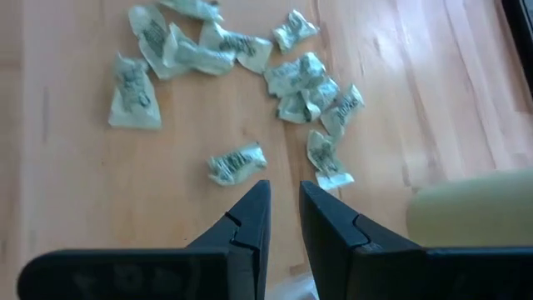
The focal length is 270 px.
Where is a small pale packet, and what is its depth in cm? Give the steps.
Location: (134, 113)
Edge pixels: (134, 127), (141, 59)
Size in pixels = √((141 - 134)² + (127 - 59)²) = 68 px
Actual size ≈ 4.8 cm
Distance from the camera = focal length × actual size / size in pixels = 270 × 4.8 / 68 = 19.1 cm
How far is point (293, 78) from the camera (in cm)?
23.4
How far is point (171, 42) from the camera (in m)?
0.195
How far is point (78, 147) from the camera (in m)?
0.173
